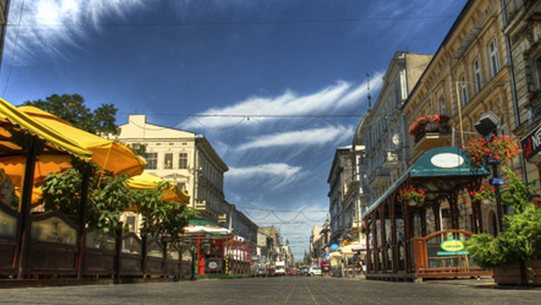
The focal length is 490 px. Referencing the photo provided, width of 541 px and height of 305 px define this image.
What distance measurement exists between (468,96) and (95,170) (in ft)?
61.3

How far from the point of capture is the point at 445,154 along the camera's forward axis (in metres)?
13.7

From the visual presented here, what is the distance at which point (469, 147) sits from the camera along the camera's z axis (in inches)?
501

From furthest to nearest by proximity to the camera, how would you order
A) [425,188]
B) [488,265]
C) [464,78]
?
[464,78] > [425,188] > [488,265]

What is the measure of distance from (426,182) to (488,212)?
8.05 meters

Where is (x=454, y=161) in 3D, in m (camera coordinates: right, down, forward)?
(5.19, 0.26, 13.56)

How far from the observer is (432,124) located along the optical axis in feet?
82.7

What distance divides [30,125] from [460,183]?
475 inches

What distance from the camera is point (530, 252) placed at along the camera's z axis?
7.52 m

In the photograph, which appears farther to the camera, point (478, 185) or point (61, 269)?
point (478, 185)

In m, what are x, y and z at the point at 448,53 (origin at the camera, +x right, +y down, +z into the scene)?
(9.62, -5.32, 25.72)

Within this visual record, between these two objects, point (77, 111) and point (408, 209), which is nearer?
point (408, 209)

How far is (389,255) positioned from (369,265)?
4.68m

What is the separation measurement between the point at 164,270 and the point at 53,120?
280 inches

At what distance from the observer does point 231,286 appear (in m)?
10.0

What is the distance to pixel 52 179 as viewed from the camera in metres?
10.2

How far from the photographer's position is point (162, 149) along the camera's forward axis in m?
56.6

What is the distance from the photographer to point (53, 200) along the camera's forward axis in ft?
33.9

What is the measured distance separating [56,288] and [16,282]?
596mm

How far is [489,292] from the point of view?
660cm

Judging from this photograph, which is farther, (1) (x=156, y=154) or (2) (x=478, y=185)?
(1) (x=156, y=154)

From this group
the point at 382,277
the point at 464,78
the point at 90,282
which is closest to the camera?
the point at 90,282

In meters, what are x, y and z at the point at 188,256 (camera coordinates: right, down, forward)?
(-3.17, 4.02, 19.16)
